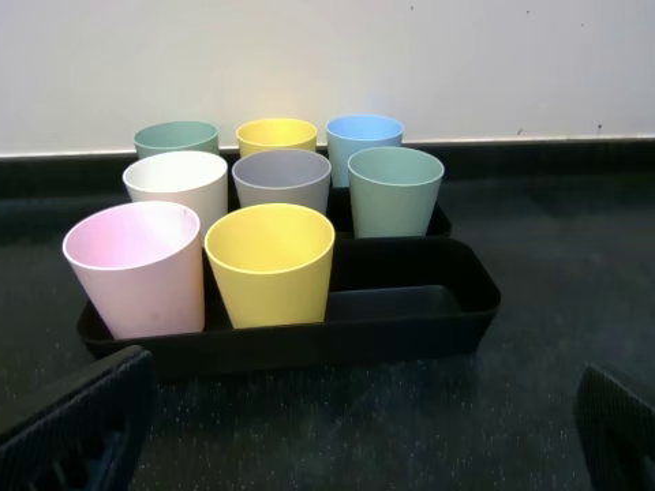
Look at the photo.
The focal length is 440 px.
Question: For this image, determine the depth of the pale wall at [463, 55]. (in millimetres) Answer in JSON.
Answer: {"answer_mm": 458}

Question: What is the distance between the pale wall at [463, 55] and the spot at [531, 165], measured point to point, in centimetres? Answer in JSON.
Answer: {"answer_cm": 16.4}

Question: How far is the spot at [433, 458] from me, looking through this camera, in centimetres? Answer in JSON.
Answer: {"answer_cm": 23.6}

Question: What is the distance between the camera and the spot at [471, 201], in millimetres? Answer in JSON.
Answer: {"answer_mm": 507}

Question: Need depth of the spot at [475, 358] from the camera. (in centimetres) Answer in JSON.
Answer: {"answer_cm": 29.9}

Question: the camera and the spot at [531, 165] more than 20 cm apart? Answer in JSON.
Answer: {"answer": true}

